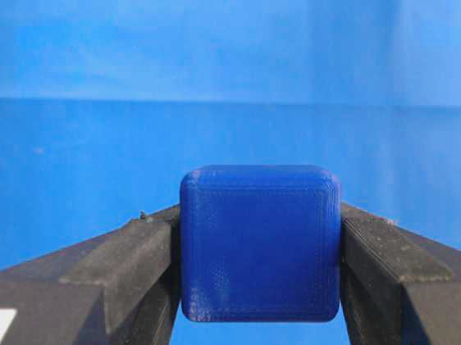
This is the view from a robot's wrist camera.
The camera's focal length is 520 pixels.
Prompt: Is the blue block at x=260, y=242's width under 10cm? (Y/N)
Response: Y

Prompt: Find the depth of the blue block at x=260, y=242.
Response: 13.5cm

